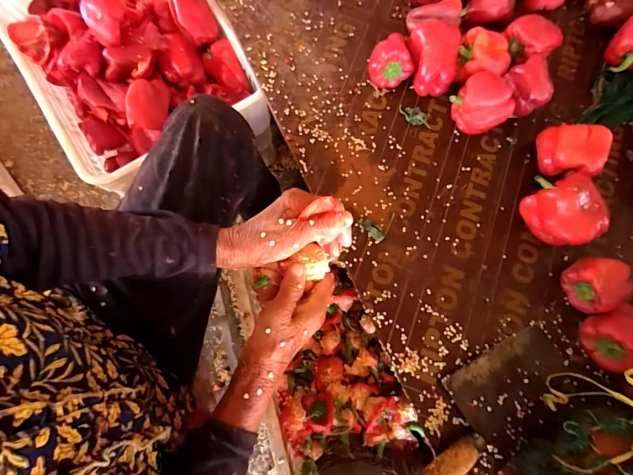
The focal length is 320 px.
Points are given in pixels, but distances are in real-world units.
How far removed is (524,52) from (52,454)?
2.232ft

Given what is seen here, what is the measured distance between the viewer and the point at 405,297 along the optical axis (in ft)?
1.458

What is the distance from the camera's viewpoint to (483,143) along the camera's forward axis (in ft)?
1.636

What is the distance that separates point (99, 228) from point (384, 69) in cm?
43.3

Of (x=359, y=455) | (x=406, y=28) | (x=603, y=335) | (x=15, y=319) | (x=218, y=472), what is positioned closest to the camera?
(x=15, y=319)

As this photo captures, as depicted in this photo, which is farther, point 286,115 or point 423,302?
point 286,115

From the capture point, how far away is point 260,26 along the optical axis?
1.732ft

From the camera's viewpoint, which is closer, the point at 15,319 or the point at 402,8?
the point at 15,319

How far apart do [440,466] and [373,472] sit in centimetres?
11.3

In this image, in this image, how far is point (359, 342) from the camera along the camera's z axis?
1.678 feet

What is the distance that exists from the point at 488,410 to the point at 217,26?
71.5 centimetres

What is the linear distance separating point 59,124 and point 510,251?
71.1 cm

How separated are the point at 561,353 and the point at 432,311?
0.173 metres

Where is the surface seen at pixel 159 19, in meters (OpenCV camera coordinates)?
(-0.274, -0.380, 0.560)

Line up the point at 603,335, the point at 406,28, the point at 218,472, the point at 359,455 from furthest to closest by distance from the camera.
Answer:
the point at 406,28
the point at 359,455
the point at 603,335
the point at 218,472

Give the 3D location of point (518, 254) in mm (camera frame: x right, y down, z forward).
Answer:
(290, 25, 460)

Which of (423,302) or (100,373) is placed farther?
(423,302)

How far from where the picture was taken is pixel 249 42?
0.524 meters

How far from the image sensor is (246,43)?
526 millimetres

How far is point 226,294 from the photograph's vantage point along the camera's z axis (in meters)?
0.707

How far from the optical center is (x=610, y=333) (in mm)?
391

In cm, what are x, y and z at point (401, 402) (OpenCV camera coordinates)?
(12.3, 23.9, 46.3)

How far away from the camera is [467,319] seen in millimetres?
437
